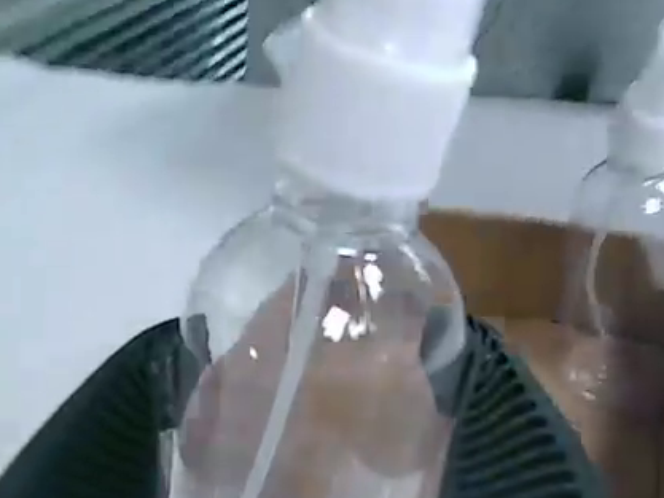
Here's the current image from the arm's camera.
Depth comparison between the spot at pixel x=661, y=495 and the capped bottle at x=328, y=400: which is farther? The spot at pixel x=661, y=495
Quick one: depth of the spot at pixel x=476, y=148? No need to be exact. Approximately 48 cm
Estimate depth: the spot at pixel x=618, y=471. No need to be exact. Approximately 26 cm
What is the distance between the camera and the spot at pixel x=390, y=86? No need to be exact. Approximately 9 cm
